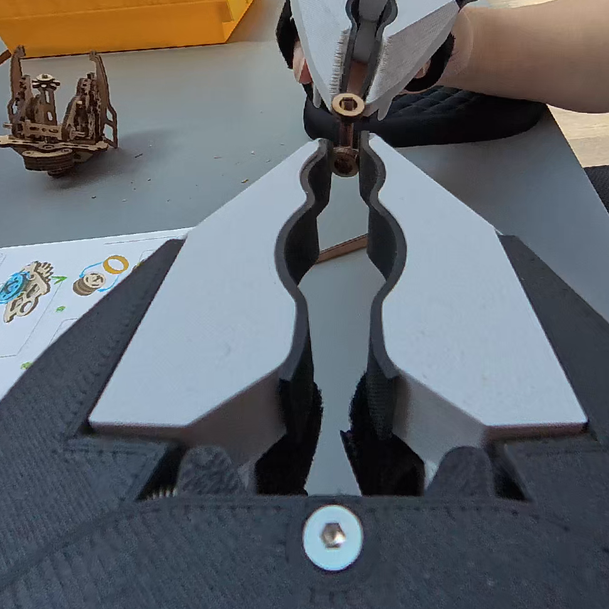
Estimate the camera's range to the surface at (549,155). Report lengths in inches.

12.5 inches

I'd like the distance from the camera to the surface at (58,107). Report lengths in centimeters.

47.9 centimeters

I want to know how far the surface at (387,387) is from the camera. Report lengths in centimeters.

7.5 centimeters

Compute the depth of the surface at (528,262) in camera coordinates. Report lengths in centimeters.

8.7 centimeters

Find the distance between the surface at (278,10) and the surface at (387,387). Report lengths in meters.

0.637 meters

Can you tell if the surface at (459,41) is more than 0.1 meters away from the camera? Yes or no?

yes

